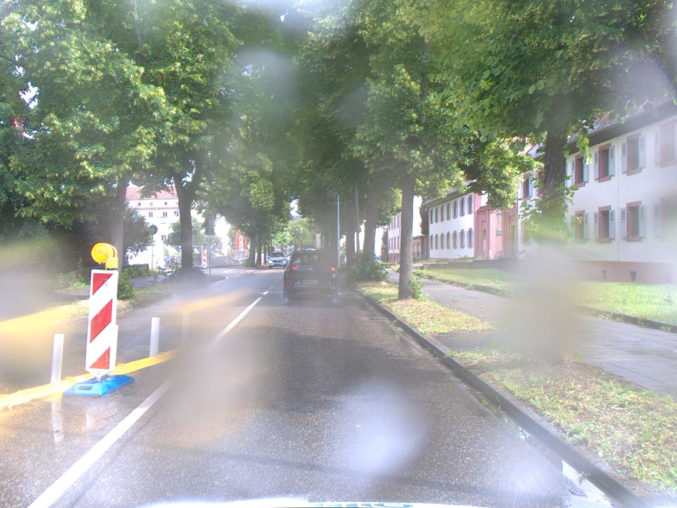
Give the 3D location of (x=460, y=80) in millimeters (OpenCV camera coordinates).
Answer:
(1701, -2299, 9532)

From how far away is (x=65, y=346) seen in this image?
729 cm

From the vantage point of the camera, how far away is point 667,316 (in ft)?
41.7

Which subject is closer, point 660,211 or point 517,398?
point 517,398

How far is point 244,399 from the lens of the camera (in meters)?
7.04

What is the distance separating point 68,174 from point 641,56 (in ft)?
49.1

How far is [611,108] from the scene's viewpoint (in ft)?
25.4

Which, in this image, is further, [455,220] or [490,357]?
[455,220]

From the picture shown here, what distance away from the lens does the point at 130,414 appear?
730 cm

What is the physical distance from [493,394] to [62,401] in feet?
15.1

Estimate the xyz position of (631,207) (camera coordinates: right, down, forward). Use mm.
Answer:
(13827, -2083, 32585)

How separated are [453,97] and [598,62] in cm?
453

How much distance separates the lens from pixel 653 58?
708cm

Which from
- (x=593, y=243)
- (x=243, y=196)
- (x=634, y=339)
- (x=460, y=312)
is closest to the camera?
(x=634, y=339)

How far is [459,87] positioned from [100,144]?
11594mm

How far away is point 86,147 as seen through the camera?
1805 cm

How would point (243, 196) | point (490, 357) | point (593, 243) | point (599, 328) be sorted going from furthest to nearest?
point (243, 196) → point (593, 243) → point (599, 328) → point (490, 357)

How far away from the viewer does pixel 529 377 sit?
757cm

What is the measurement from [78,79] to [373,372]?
12.1 metres

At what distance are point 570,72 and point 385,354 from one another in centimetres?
470

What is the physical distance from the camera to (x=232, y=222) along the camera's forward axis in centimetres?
6920

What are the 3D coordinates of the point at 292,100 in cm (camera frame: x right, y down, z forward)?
(-205, -644, 3010)

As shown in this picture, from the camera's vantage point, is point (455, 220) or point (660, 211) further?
point (455, 220)
